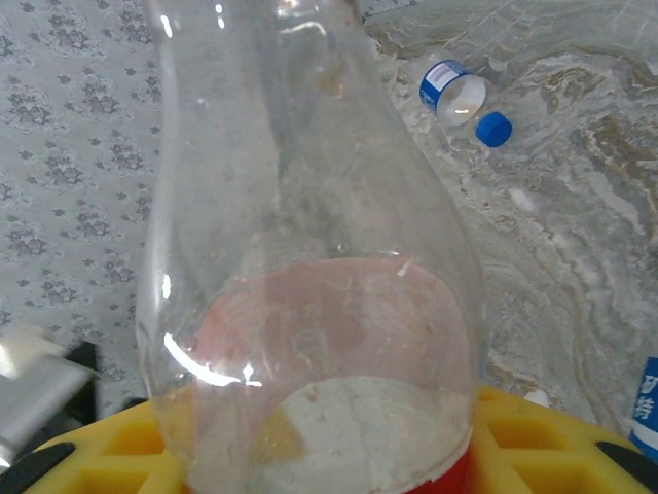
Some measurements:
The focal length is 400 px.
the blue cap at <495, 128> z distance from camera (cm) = 38.1
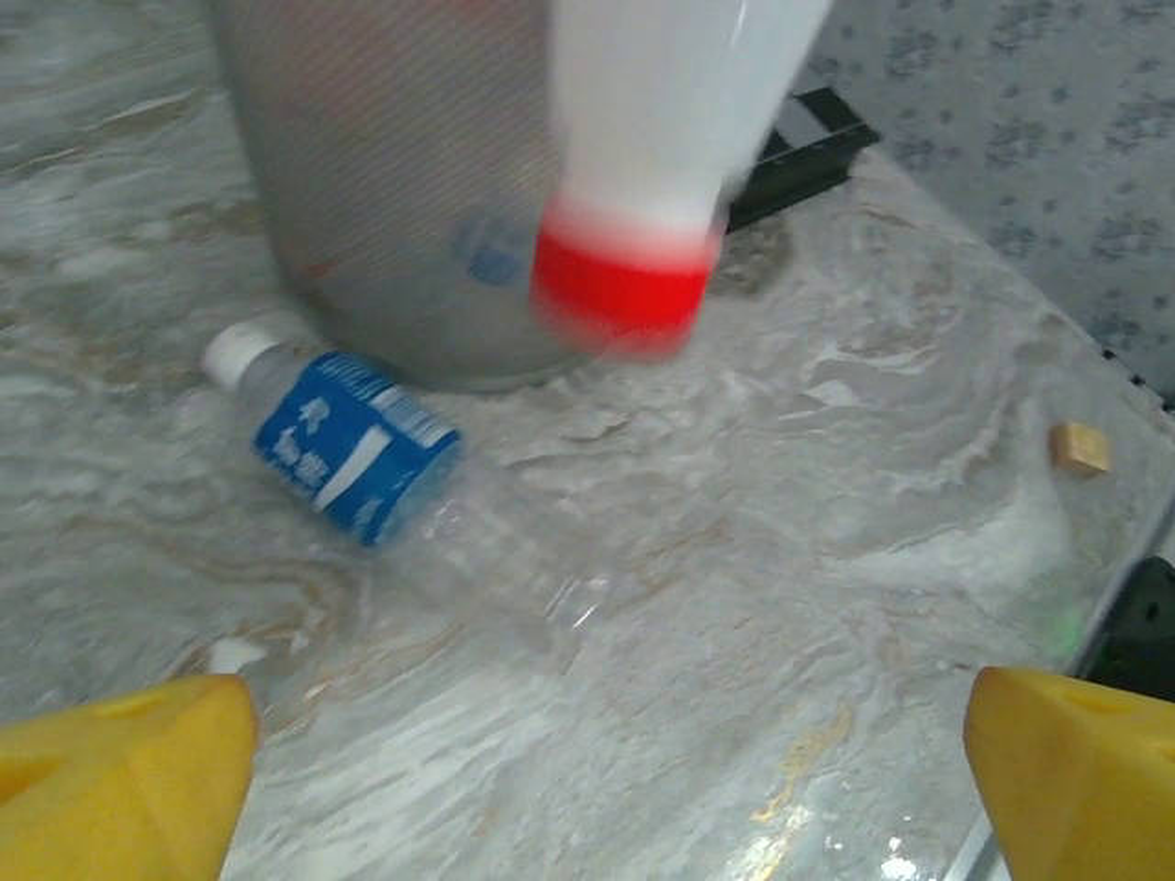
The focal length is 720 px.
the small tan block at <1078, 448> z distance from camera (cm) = 47.4
